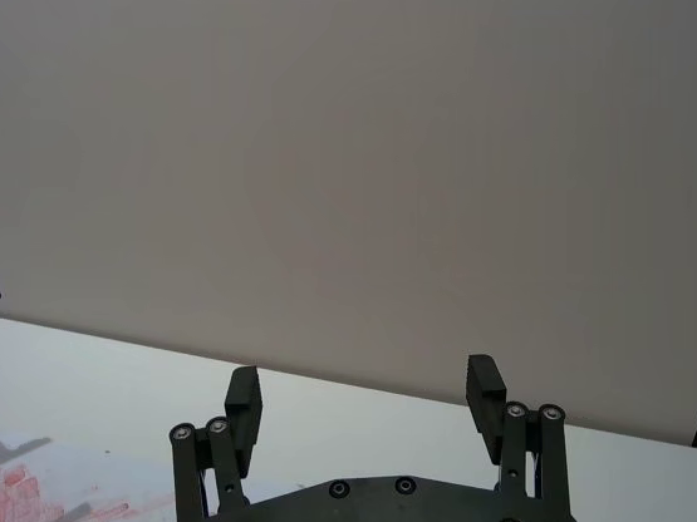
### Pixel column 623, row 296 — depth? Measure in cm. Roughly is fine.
Around 39 cm.

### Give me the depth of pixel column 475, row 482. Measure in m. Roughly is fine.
Around 0.36 m.

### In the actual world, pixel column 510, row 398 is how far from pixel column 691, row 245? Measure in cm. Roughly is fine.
Around 19 cm.

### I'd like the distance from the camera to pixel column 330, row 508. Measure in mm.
Around 99 mm.

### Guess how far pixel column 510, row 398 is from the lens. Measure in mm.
Around 443 mm.

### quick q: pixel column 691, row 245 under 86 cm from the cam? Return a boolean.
True

